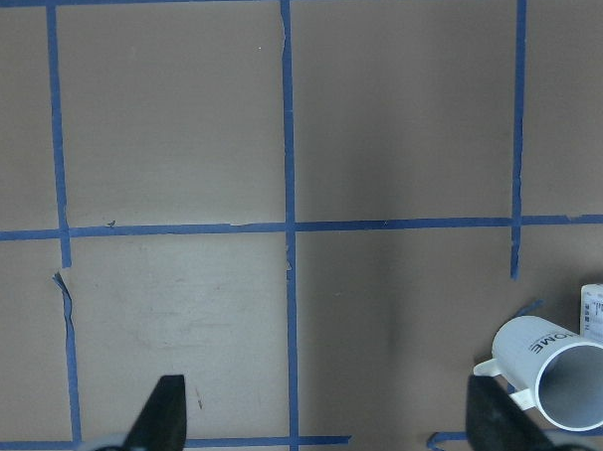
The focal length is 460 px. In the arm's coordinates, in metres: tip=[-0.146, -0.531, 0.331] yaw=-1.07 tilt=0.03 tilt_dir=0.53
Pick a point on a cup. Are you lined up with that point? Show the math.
Cup: at (535, 373)
Where the gripper would land: (299, 250)
Gap right in the image: about 0.210 m
Gap up in the image: about -0.100 m
Image right, in the arm's axes = (cos(yaw), sin(yaw)) = (cos(-1.07), sin(-1.07)) = (0.480, -0.877)
Image up, in the arm's axes = (-sin(yaw), cos(yaw)) = (0.877, 0.480)
Move = gap right * image right + gap up * image up = 0.210 * (0.480, -0.877) + (-0.100) * (0.877, 0.480) = (0.013, -0.232) m
New position = tip + move = (-0.146, -0.531) + (0.013, -0.232) = (-0.133, -0.763) m
Length of the move = sqrt(0.013^2 + (-0.232)^2) = 0.232 m
Lined up (within 0.02 m)? 0.232 >= 0.02, so no
